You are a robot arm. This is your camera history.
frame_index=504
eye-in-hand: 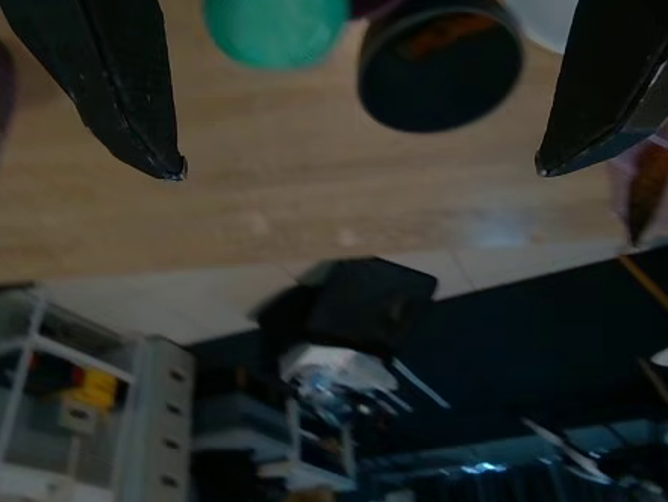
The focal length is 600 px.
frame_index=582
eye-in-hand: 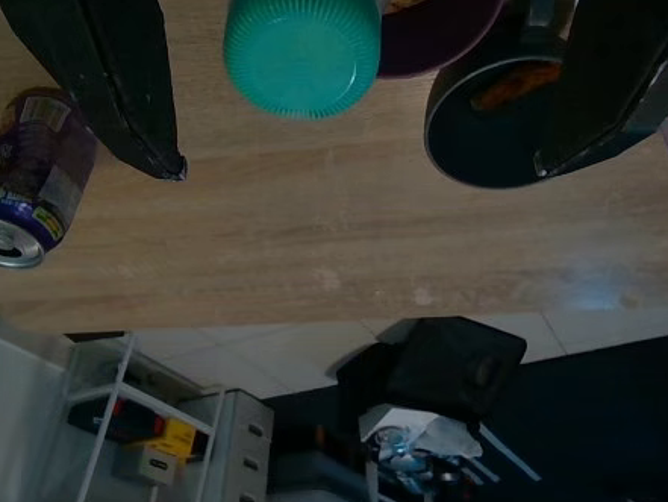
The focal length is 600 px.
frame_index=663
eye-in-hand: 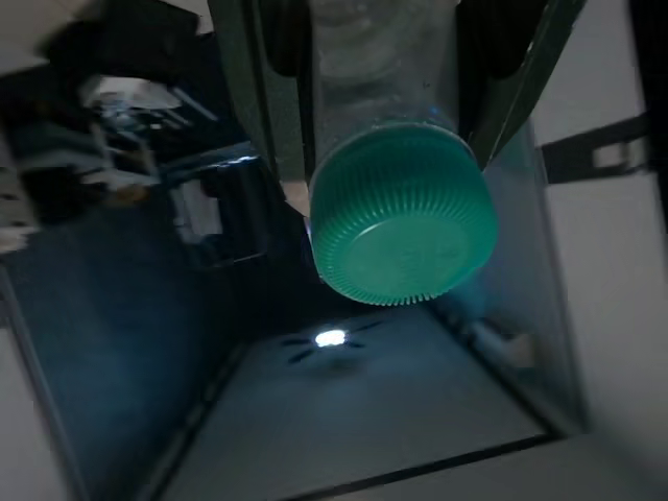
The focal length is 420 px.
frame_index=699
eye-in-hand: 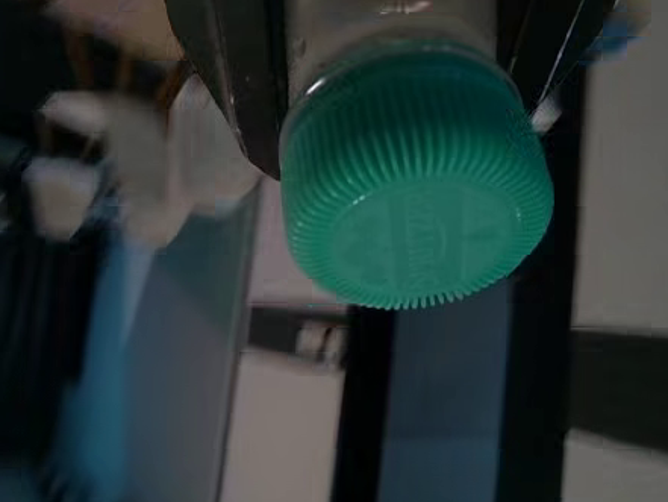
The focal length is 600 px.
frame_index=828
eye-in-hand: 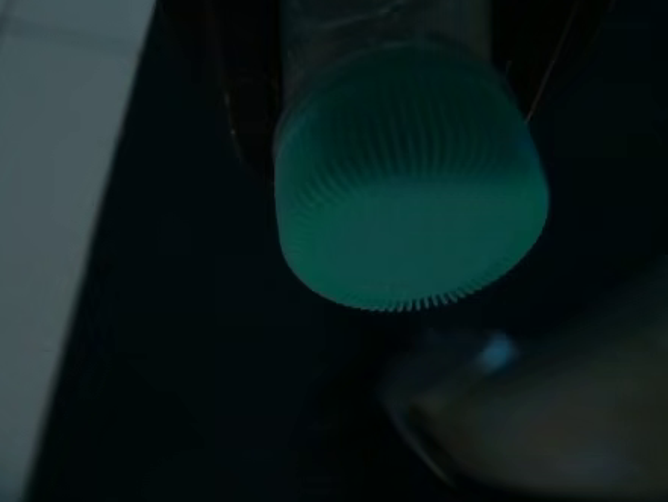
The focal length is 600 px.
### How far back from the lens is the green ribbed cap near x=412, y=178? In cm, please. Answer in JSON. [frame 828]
{"estimate_cm": 6.3}

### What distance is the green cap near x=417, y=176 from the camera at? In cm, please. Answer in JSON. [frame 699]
{"estimate_cm": 6.2}

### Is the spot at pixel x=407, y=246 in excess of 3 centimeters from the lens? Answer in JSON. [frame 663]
{"estimate": true}

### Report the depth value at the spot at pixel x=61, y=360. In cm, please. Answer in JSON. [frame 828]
{"estimate_cm": 66.2}

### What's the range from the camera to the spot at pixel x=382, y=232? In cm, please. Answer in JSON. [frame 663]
{"estimate_cm": 6.8}

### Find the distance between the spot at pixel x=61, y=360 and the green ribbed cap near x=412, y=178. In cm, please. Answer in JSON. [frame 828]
{"estimate_cm": 69.0}

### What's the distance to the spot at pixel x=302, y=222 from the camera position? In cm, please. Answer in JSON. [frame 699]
{"estimate_cm": 6.8}

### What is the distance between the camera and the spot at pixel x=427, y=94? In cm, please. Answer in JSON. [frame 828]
{"estimate_cm": 6.4}

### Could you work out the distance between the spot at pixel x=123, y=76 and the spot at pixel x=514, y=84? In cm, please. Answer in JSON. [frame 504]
{"estimate_cm": 32.2}

